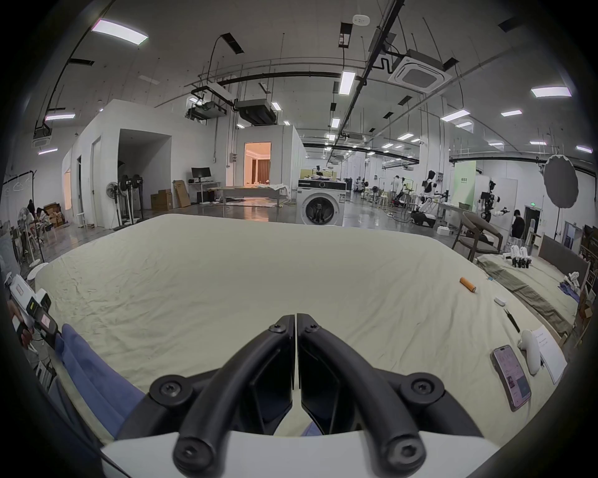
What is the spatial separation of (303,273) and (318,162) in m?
8.076

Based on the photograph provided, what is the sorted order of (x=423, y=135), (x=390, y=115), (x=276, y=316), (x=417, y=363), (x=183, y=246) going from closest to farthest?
(x=417, y=363), (x=276, y=316), (x=183, y=246), (x=423, y=135), (x=390, y=115)

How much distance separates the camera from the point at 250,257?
1.907 feet

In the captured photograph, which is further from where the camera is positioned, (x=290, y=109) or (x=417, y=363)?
(x=290, y=109)

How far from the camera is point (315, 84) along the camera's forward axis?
5.645 metres

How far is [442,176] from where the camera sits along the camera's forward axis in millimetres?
5118

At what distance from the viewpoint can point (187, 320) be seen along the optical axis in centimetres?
28.8

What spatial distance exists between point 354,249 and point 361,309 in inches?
14.69

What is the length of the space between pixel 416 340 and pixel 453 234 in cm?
504.9

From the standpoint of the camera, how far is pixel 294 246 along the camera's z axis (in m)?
0.704

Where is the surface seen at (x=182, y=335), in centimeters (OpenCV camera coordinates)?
(-21.6, 17.8, 25.2)

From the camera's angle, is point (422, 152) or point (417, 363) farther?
point (422, 152)

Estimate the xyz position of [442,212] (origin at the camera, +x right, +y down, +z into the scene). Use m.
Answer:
(5.358, -1.018, 5.188)

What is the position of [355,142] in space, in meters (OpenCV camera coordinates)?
(2.641, -4.547, 7.252)

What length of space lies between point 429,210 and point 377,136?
501.9cm

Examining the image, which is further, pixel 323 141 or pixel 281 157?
pixel 323 141

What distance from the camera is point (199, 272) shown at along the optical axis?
18.20 inches

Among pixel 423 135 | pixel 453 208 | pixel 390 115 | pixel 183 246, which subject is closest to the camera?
pixel 183 246

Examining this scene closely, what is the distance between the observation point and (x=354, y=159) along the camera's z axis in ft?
23.984

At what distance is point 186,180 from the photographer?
16.601ft

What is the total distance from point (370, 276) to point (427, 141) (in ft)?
24.852

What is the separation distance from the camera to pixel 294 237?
81.1 centimetres

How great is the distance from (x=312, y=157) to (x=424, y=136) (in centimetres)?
508.7
